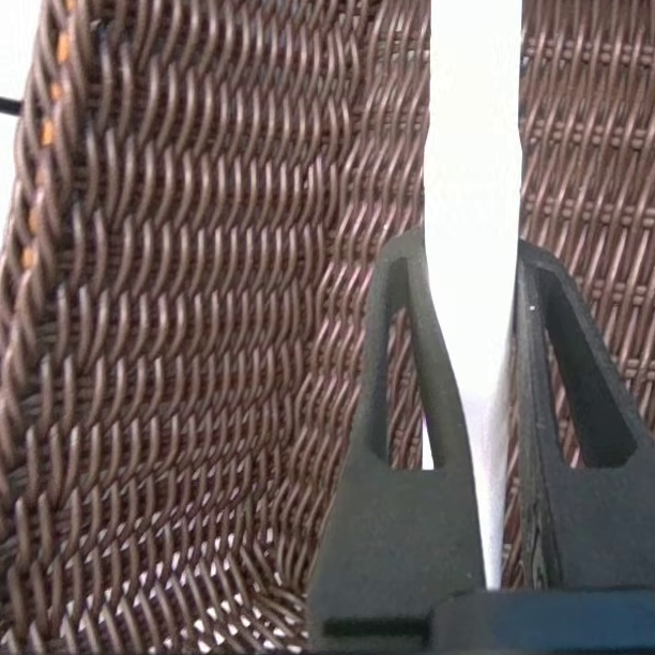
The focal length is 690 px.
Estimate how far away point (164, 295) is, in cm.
19.9
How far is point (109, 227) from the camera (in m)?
0.182
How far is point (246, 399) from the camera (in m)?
0.235
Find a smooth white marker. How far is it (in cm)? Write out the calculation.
Position in the image: (470, 172)
Edges: (428, 262), (515, 266)
Size in pixels = √((515 - 428)² + (266 - 262)²) = 87 px
Real size ≈ 1.5 cm
Distance = focal length × real size / size in pixels = 690 × 1.5 / 87 = 11.9 cm
